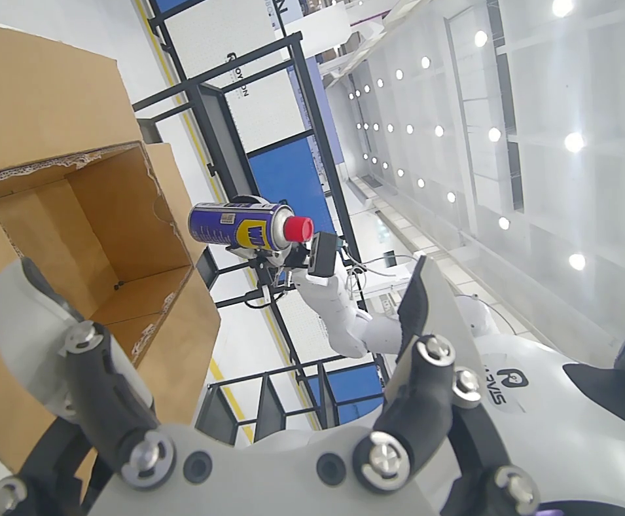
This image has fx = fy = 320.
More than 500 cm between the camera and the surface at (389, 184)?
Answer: Yep
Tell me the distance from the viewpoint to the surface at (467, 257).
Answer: The distance from the camera to the surface at (467, 257) is 592.2 cm.
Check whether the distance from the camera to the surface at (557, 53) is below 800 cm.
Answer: Yep
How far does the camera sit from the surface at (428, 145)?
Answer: The camera sees the surface at (428, 145) at a depth of 594.9 cm.
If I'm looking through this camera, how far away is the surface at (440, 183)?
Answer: The estimated depth of the surface at (440, 183) from the camera is 612.2 cm.
